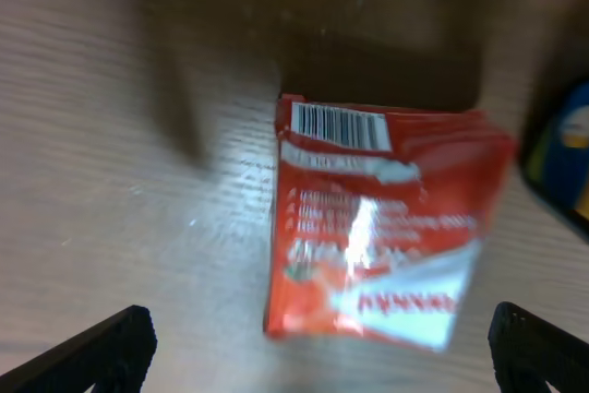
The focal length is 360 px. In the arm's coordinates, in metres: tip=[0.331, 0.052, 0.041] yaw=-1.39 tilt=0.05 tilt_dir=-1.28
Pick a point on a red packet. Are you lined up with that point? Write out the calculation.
Red packet: pixel (392, 175)
Where the gripper would land: (308, 281)
Gap right in the image ≈ 0.023 m
Gap up in the image ≈ 0.035 m
Image right, in the arm's axes = (cos(yaw), sin(yaw)) = (cos(-1.39), sin(-1.39)) = (0.180, -0.984)
Image up, in the arm's axes = (-sin(yaw), cos(yaw)) = (0.984, 0.180)
Move = gap right · image right + gap up · image up = 0.023 · (0.180, -0.984) + 0.035 · (0.984, 0.180) = (0.039, -0.016) m
Target = tip + move = (0.331, 0.052) + (0.039, -0.016) = (0.370, 0.036) m
Distance to move = √(0.039² + (-0.016)²) = 0.042 m
Lined up (within 0.02 m)? 0.042 ≥ 0.02, so no
